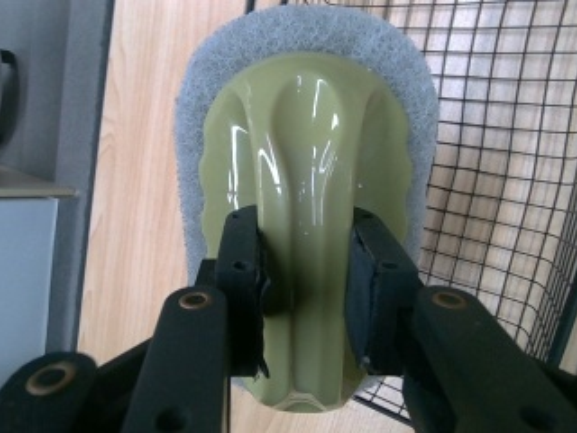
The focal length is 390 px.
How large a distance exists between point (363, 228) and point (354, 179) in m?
0.01

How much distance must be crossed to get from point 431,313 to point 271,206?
0.04 metres

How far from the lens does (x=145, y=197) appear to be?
14.02 inches

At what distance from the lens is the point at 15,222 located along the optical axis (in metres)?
1.19

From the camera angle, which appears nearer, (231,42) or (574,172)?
(231,42)

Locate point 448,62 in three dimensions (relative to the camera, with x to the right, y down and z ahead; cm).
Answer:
(9.2, -9.0, 23.4)

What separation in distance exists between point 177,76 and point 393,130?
278mm

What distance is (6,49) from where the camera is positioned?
1.53m

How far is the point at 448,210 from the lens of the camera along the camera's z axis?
23.9cm

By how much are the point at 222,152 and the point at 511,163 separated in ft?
0.59

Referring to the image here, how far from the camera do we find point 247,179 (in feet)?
0.35

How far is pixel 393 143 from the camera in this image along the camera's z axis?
0.10m

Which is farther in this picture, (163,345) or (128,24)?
(128,24)

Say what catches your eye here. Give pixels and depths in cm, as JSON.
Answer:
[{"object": "green-handled scrubber", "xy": [311, 170], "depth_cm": 9.0}]

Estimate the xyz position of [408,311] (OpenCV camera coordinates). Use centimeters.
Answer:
(2.3, 1.9, 7.8)

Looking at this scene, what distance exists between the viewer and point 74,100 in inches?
53.02

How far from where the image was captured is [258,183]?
9.2cm

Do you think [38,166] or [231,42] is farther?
[38,166]
